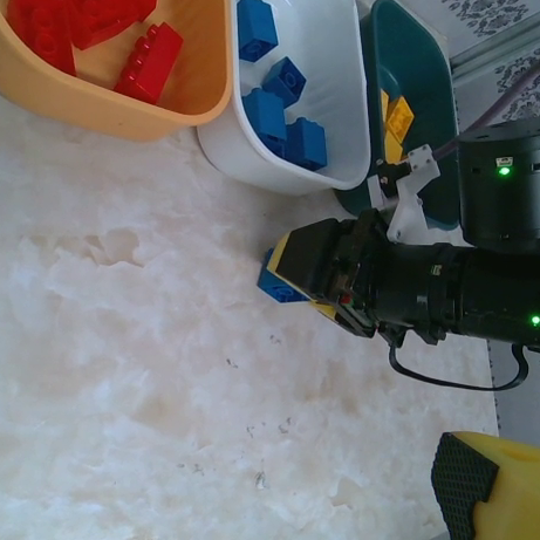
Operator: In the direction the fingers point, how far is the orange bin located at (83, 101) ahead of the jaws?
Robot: 21.1 cm.
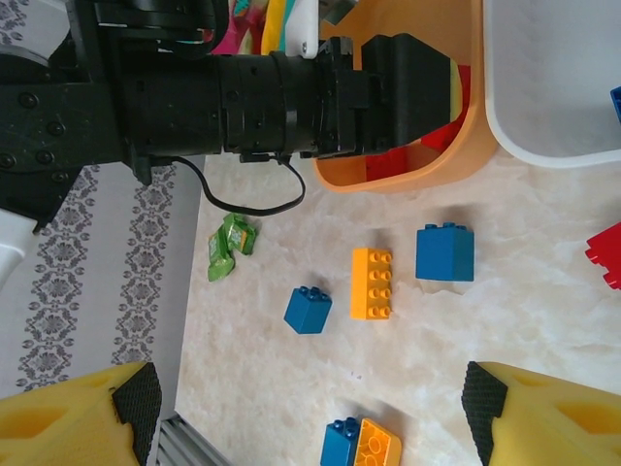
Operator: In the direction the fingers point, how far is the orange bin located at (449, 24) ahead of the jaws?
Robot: 31.3 cm.
